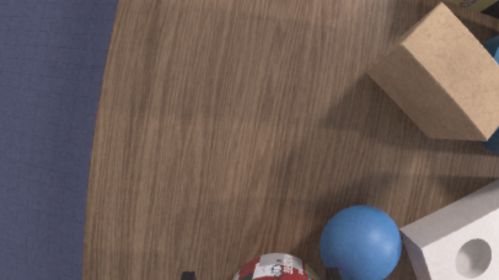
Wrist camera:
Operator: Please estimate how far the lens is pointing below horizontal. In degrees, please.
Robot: 84 deg.
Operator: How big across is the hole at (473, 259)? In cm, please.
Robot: 2.9 cm.
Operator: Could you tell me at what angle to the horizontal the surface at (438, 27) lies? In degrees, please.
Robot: 0 deg.
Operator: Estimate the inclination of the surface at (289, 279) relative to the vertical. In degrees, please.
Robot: 0 deg.
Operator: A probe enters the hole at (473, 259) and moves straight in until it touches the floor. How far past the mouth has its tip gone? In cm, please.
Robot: 1.3 cm.
